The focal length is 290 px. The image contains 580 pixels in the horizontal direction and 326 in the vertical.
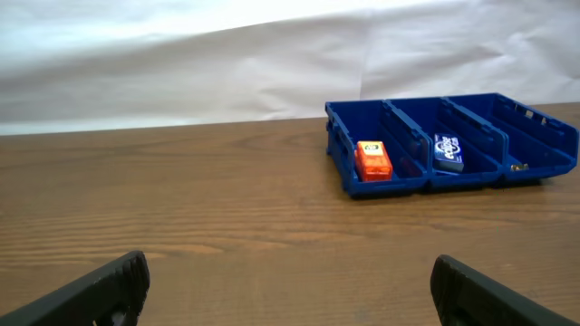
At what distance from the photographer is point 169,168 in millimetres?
475

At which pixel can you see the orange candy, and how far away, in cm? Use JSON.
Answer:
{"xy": [372, 158], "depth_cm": 38.8}

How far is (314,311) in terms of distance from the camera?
0.857 feet

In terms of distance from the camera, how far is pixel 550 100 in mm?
651

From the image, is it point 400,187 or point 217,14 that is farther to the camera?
point 217,14

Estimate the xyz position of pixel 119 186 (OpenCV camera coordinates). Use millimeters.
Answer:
(-246, 33, 437)

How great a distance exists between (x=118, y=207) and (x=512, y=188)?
539mm

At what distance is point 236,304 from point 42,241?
0.847 feet

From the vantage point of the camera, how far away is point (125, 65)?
1.804 ft

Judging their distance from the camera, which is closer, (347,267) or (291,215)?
(347,267)

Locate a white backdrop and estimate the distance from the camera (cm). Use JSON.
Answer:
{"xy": [181, 62], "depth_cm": 55.0}

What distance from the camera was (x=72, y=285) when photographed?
0.07 meters

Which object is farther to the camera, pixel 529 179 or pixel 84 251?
pixel 529 179

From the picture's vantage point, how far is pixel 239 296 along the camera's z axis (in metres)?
0.28

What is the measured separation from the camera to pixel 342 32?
1.754 ft

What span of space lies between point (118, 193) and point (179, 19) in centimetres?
31.6

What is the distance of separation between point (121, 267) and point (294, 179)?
357mm

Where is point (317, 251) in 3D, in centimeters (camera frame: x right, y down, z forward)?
(3.7, 9.5, 32.0)

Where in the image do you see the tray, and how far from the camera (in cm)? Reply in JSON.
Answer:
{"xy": [337, 136], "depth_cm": 42.6}

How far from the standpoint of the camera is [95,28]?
1.694ft
